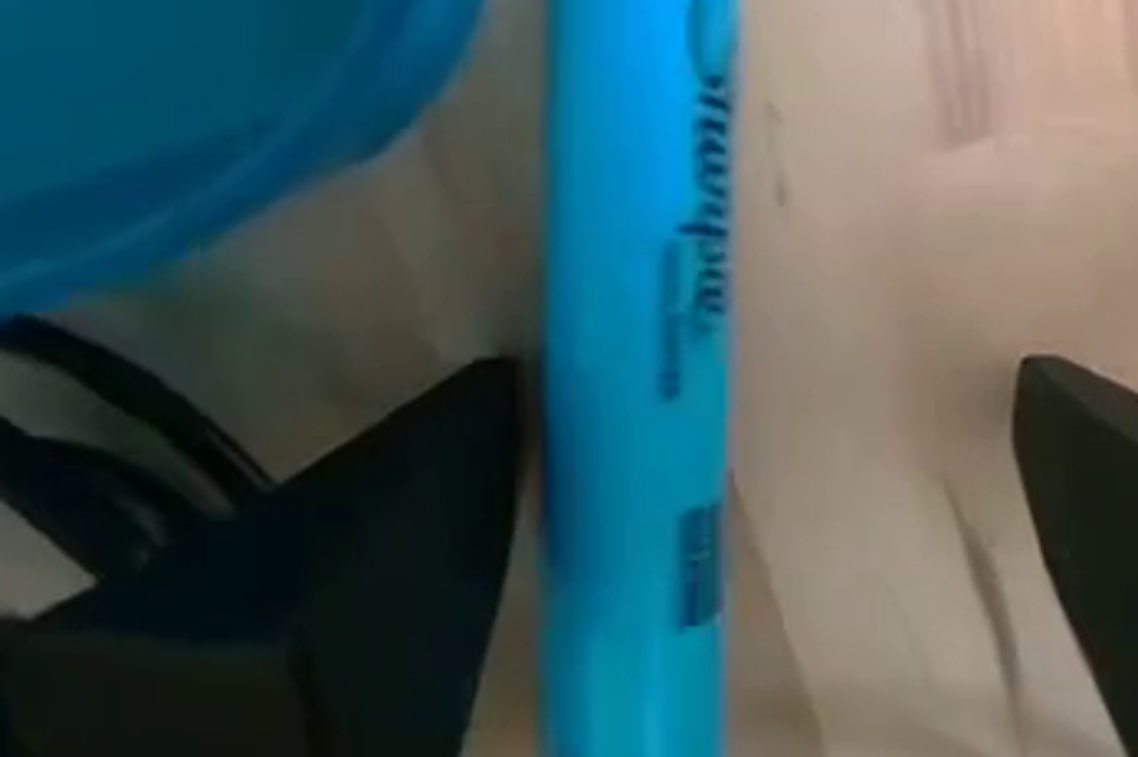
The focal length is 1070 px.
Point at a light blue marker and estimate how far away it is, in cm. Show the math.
Position in the image: (644, 290)
Edges: (548, 217), (729, 220)
Size in the image = sqrt((729 - 548)^2 + (220 - 217)^2) = 181 px
Actual size: about 1.5 cm
Depth = focal length * actual size / size in the image = 1070 * 1.5 / 181 = 8.9 cm
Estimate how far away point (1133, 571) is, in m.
0.084
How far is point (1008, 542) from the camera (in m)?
0.111
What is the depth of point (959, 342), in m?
0.108
